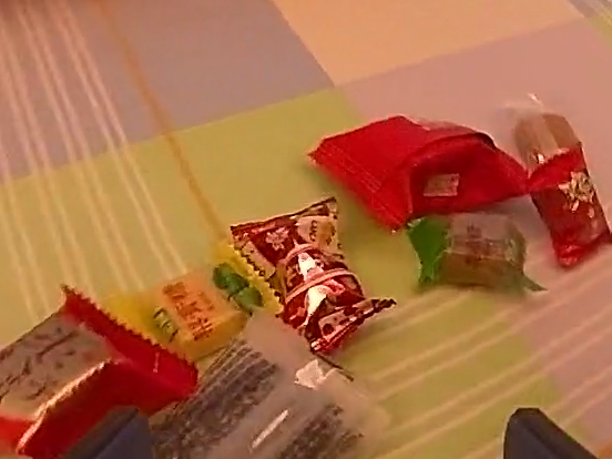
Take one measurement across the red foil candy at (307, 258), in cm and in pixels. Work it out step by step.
Real size ≈ 4.3 cm
Edges: (279, 215), (354, 331)
Apparent size = √((354 − 279)² + (331 − 215)²) = 138 px
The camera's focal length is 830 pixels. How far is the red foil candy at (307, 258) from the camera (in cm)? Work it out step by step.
Distance = focal length × real size / apparent size = 830 × 4.3 / 138 = 25.9 cm
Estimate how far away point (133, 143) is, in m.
0.28
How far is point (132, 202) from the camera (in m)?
0.27
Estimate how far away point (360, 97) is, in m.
0.32
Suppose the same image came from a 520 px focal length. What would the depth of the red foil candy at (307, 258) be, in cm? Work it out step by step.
Distance = focal length × real size / apparent size = 520 × 4.3 / 138 = 16.2 cm
